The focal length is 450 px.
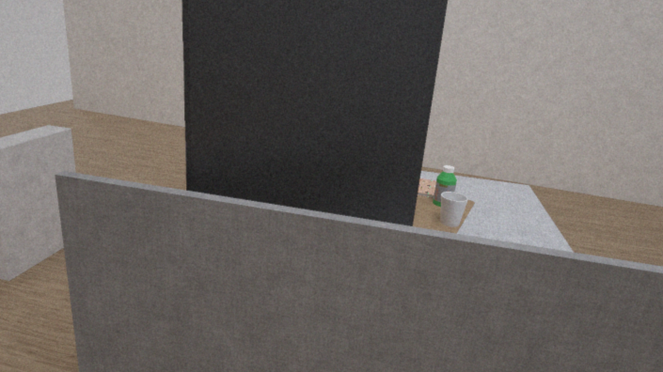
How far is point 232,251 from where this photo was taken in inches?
27.10

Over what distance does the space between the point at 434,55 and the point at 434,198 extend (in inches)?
24.71

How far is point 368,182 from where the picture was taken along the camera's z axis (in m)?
0.847

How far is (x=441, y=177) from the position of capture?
4.321ft

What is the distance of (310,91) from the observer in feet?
2.459

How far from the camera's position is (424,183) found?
1.486 metres

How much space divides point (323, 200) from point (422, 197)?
634 millimetres

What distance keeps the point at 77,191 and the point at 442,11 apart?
26.76 inches

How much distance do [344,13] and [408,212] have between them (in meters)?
0.400

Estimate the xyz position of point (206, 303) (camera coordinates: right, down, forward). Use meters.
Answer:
(-0.205, 0.193, 0.732)

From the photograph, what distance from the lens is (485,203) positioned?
4.587ft

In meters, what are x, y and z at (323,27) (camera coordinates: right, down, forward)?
(-0.014, -0.256, 0.718)

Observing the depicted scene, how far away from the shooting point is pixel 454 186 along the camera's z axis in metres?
1.319

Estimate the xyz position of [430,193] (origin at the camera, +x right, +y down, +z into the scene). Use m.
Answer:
(0.305, 0.021, 1.407)

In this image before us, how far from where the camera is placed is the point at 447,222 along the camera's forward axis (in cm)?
120.7

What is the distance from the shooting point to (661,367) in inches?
24.29

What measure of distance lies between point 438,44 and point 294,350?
1.889 feet

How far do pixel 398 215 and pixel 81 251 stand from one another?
1.902 feet
